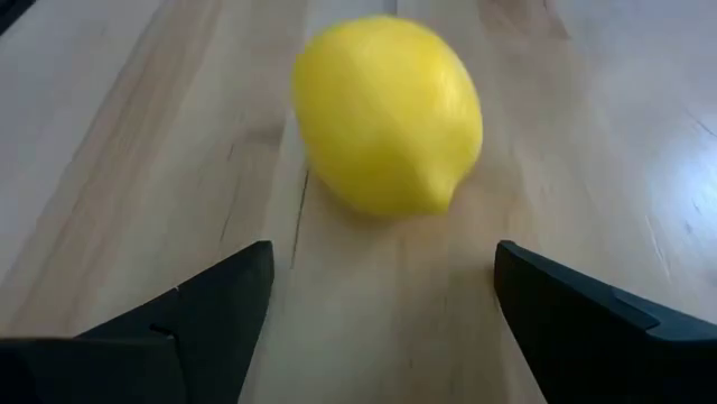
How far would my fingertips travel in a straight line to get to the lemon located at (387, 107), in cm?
4.7
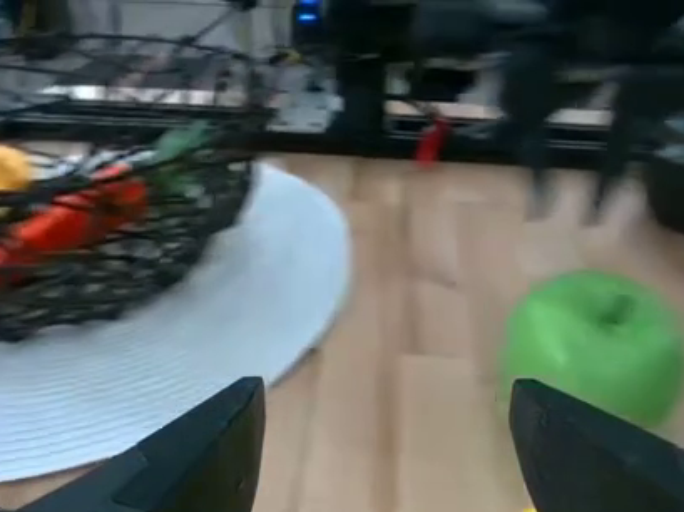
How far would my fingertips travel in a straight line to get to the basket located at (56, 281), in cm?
25.1
